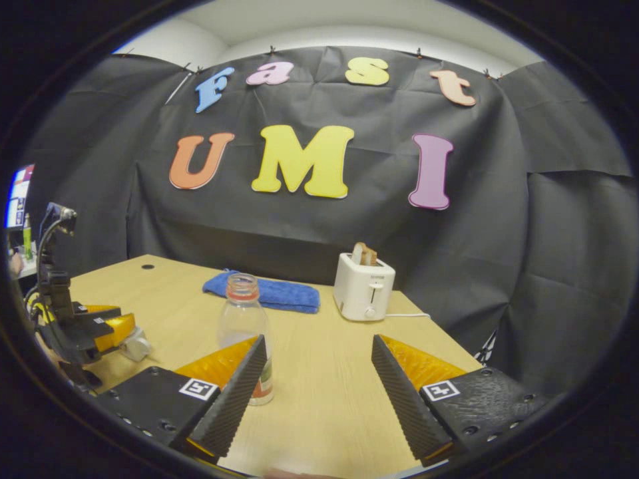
Q: Which sits in front relative to the camera, the point at (180, 118) or the point at (306, 321)? Format: JSON
A: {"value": "point at (306, 321)"}
Q: What is the depth value of the point at (151, 209)? Answer in cm. Format: JSON
A: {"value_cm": 80.4}
Q: I'm checking: the point at (309, 358) further than 50 cm from the camera? Format: JSON
A: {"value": false}
Q: The point at (393, 195): more than 37 cm from the lens or not? Format: JSON
A: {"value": true}
Q: What's the range from the camera to the point at (407, 354)? Answer in cm. Format: JSON
A: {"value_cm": 10.4}
Q: Length of the straight line joining the point at (369, 299) and the point at (180, 118)? Answer in cm. Format: JSON
A: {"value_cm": 131.4}
Q: If I'm looking through this camera, how far away is the point at (369, 299)? Answer in cm. Format: JSON
A: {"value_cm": 48.9}
Q: Could you work out the distance between the point at (407, 354) and the point at (309, 358)? Answer in cm. Format: JSON
A: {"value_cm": 29.6}
